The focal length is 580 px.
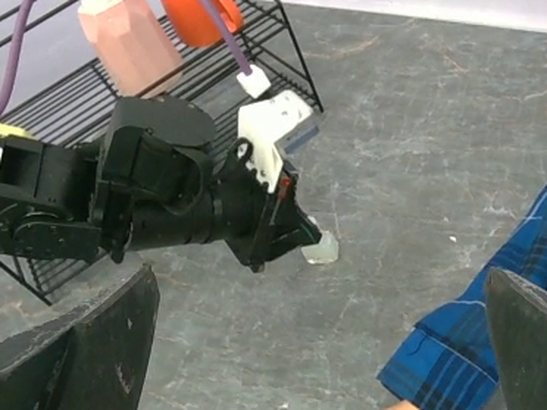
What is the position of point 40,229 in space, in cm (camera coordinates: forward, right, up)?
(40.5, -15.7, -1.7)

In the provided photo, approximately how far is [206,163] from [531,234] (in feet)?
1.03

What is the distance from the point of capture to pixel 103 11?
2.001ft

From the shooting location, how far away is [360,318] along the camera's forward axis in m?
0.56

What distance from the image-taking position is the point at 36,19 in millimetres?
864

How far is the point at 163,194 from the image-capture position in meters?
0.42

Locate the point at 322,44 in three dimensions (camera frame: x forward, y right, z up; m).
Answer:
(0.882, 0.077, 0.247)

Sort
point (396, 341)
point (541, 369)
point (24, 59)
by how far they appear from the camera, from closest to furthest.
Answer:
point (541, 369)
point (396, 341)
point (24, 59)

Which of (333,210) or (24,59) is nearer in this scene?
(333,210)

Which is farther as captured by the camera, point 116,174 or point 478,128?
point 478,128

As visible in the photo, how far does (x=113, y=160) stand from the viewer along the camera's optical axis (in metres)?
0.40

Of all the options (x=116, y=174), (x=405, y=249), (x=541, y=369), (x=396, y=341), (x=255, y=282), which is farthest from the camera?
(x=255, y=282)

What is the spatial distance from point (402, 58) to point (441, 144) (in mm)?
188

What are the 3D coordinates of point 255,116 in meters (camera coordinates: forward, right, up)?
(0.455, -0.013, 0.069)

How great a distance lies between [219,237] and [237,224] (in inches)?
0.70

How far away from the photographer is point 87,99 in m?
0.98

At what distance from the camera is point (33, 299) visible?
74.0 cm

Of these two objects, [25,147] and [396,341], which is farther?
[396,341]

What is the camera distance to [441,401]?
0.43 metres

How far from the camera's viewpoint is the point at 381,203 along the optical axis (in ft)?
2.10

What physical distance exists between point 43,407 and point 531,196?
56.9cm

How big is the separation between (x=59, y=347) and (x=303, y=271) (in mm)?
519

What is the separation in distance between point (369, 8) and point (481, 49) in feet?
0.74
